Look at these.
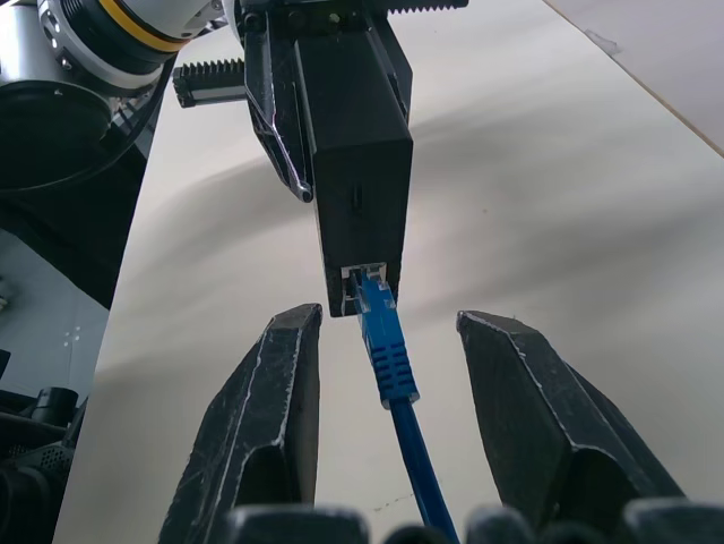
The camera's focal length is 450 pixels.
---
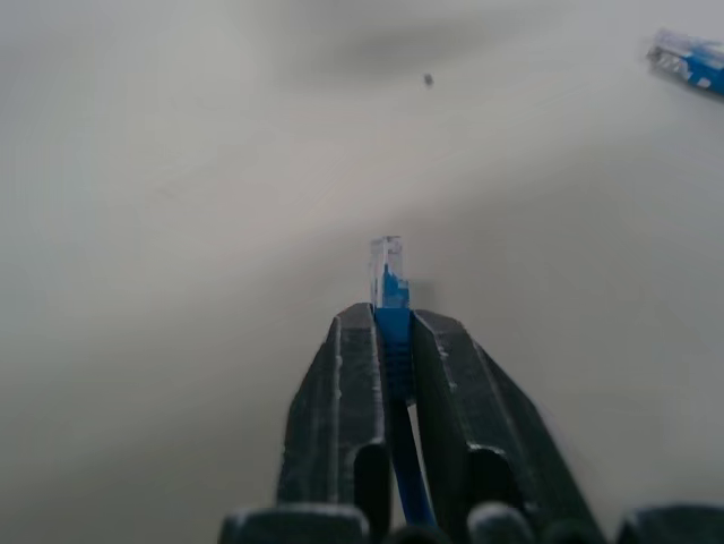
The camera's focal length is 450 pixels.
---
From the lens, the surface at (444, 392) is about 67 mm away.
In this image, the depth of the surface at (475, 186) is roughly 132 mm.
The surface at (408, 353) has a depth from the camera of 88 mm.
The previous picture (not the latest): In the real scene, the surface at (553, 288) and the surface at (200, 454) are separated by 193 mm, point to point.
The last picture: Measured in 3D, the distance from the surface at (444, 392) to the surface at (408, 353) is 21 mm.
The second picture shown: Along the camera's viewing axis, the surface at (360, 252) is 122 mm out.
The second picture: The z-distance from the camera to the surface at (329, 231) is 126 mm.
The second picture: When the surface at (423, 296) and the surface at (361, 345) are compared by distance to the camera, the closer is the surface at (361, 345).
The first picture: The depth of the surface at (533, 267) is 224 mm.
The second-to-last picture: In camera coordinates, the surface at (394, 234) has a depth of 107 mm.
